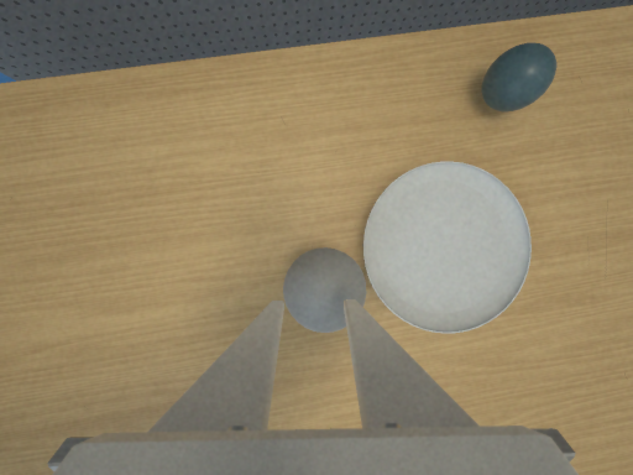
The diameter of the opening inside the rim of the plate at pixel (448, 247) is 13.3 centimetres.
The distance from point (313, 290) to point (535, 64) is 20.7 centimetres.
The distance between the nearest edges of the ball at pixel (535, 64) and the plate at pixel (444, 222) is 4.6 centimetres.
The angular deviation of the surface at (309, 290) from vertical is 65 degrees.
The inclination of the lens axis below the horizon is 88 degrees.
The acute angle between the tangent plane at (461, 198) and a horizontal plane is 0 degrees.
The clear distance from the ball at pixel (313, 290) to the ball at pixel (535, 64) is 16.0 centimetres.
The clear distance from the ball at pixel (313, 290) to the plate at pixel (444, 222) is 1.1 centimetres.
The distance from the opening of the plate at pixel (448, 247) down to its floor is 0.8 centimetres.
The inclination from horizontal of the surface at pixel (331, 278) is 24 degrees.
